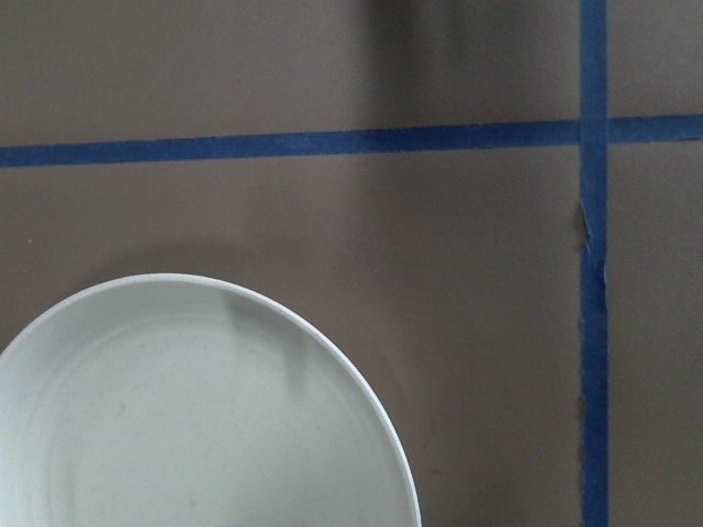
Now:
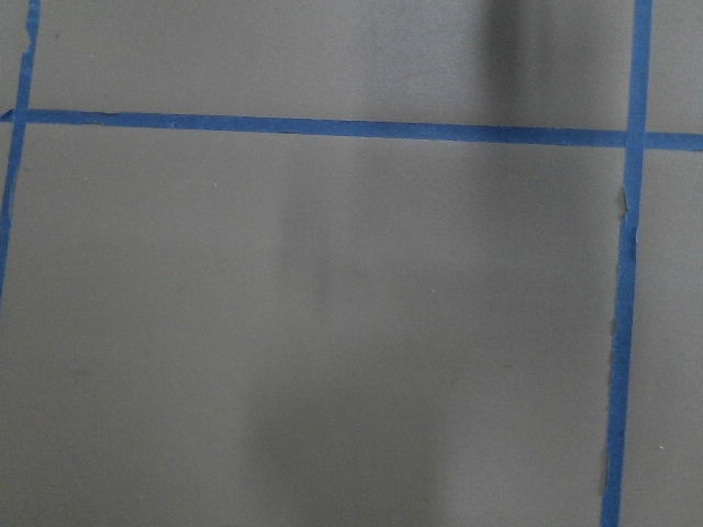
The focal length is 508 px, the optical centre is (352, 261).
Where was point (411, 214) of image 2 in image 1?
[284, 265]
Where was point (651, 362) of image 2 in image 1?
[639, 457]
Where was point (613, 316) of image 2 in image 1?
[579, 393]
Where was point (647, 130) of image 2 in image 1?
[610, 115]
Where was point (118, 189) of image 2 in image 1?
out of view
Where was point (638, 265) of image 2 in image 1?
[611, 316]
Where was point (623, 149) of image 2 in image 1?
[577, 147]
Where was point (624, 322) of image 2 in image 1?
[596, 401]
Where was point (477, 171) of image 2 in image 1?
[370, 197]
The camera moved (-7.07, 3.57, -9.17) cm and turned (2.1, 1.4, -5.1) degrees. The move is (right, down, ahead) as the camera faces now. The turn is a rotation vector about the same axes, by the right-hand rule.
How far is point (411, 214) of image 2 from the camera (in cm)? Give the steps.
Match in image 1: (284, 265)
Lens distortion: small
Corrected for the turn = (284, 265) rotated by (-2.1, -1.4, 5.1) degrees = (270, 277)
Shift in x = 270 − 411 = -141 px
Pixels from centre = 270 − 352 = -82 px
Depth = (focal length × move right − pixels from centre × move ahead) ÷ shift = (508 × (-7.07) − (-82) × (-9.17)) ÷ (-141) = (-3591.56 − 751.94) ÷ (-141) = -4343.5 ÷ (-141) = 30.8 cm
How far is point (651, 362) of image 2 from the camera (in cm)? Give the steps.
Match in image 1: (639, 457)
Lens distortion: small
Corrected for the turn = (639, 457) rotated by (-2.1, -1.4, 5.1) degrees = (608, 500)
Shift in y = 500 − 362 = 138 px
Pixels from centre = 500 − 261 = 239 px
Depth = (focal length × move down − pixels from centre × move ahead) ÷ shift = (508 × 3.57 − 239 × (-9.17)) ÷ 138 = (1813.56 − (-2191.63)) ÷ 138 = 4005.19 ÷ 138 = 29.0 cm
